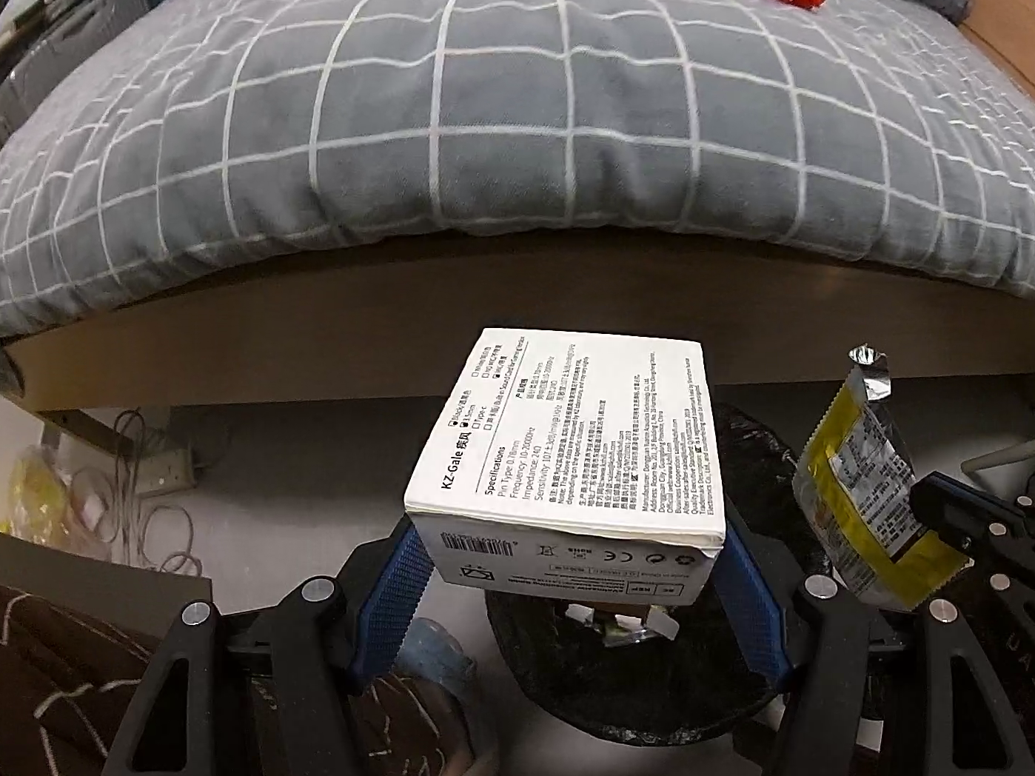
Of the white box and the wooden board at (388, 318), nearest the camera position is the white box.
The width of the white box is 6.8 cm.
